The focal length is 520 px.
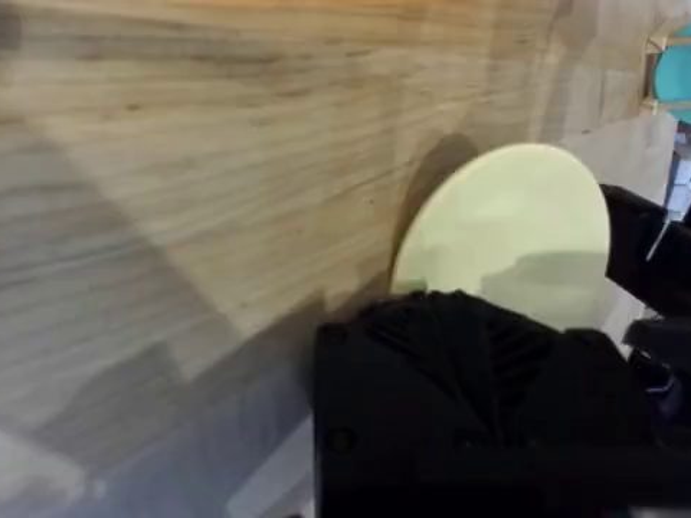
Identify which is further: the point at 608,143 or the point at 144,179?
the point at 608,143

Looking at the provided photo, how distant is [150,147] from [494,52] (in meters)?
0.193

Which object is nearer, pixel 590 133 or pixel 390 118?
pixel 390 118

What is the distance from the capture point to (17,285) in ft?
0.289

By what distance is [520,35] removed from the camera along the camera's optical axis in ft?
0.898

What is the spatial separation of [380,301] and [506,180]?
67 mm

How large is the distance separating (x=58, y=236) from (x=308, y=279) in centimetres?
7.9

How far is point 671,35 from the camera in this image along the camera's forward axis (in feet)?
1.915

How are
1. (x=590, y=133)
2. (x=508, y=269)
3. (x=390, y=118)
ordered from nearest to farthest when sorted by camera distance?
(x=390, y=118), (x=508, y=269), (x=590, y=133)

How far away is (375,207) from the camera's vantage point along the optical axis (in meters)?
0.184

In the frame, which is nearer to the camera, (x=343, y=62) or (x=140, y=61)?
(x=140, y=61)

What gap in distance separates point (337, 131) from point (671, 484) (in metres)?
0.118

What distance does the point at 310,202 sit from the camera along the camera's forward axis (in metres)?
0.154

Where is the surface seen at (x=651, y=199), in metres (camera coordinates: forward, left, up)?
(0.879, -0.483, 0.095)

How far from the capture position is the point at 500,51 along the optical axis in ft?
0.838

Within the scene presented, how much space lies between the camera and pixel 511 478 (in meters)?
0.106

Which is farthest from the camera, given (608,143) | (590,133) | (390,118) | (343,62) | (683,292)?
(608,143)

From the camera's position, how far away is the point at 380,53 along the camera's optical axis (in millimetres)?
172

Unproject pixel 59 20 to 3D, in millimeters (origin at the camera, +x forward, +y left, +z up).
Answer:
(87, 49, 41)

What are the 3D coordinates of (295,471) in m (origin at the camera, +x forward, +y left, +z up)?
(0.170, 0.016, -0.070)

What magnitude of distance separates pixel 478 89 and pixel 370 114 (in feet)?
0.297

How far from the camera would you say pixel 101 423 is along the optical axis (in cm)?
10.7

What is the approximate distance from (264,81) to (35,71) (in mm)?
57
